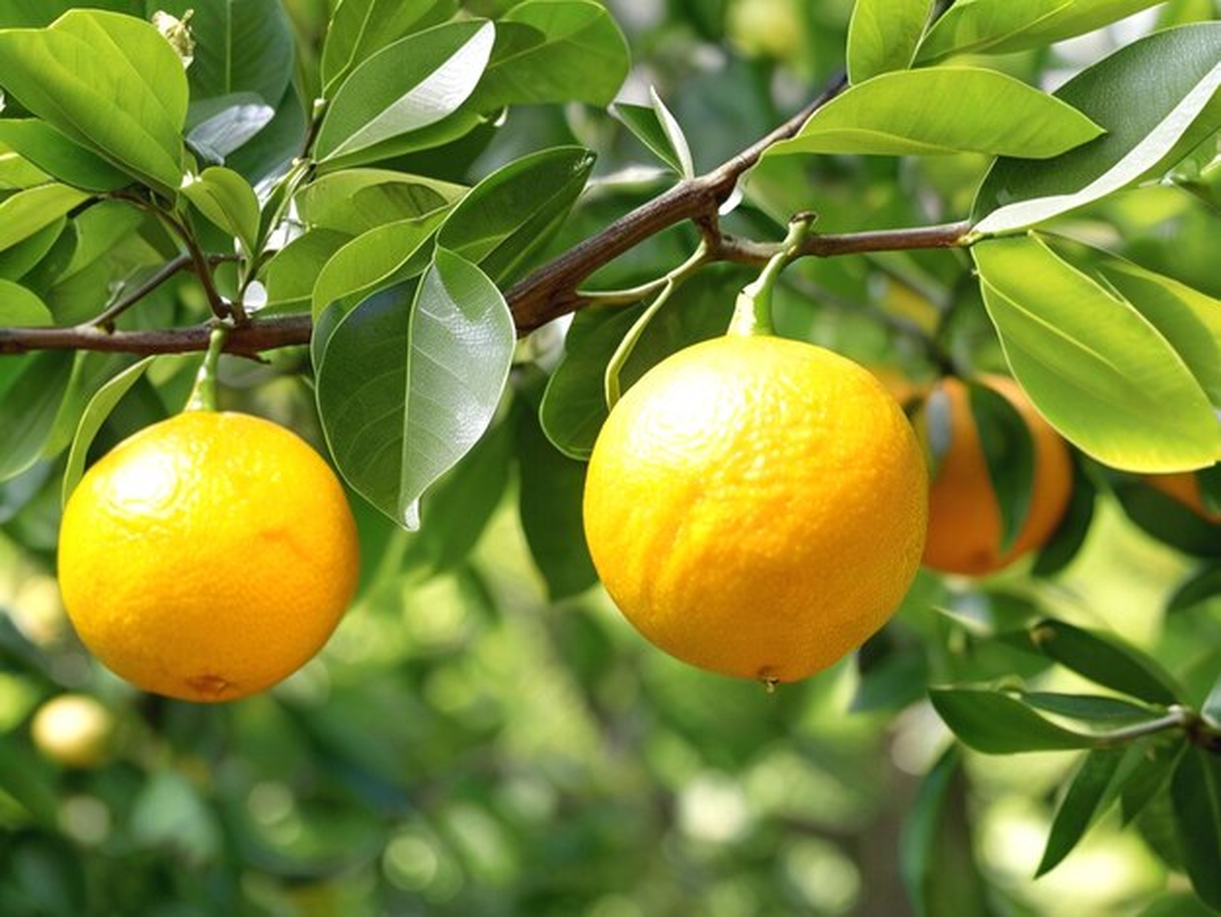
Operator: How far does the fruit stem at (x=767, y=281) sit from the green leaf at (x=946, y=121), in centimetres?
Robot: 5.6 cm
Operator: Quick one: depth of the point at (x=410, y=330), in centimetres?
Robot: 49.4 cm
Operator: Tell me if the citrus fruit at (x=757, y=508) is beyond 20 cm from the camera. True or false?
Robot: true
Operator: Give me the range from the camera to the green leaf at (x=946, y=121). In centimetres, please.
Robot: 46.7 cm
